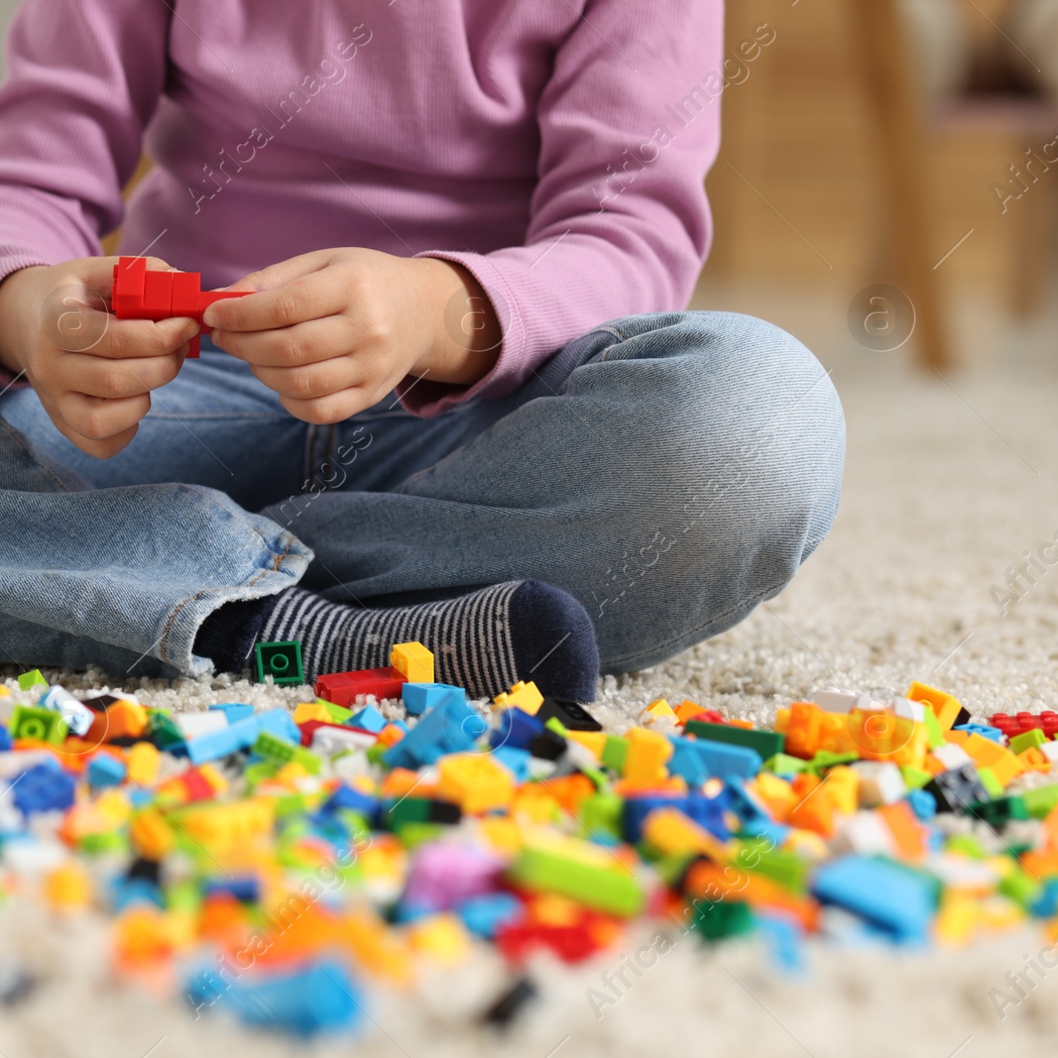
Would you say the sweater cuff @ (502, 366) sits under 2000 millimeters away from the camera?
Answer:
yes
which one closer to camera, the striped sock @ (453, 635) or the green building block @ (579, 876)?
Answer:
The green building block, by the look of it.
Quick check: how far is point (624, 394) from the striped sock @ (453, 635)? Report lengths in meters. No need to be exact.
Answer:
I'd say 0.14 meters.
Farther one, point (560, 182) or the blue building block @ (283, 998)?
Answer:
Farther: point (560, 182)
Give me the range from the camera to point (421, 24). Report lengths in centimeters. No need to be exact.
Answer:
That's 110 centimeters.
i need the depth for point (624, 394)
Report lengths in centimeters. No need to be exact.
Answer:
Estimated at 97 centimeters.
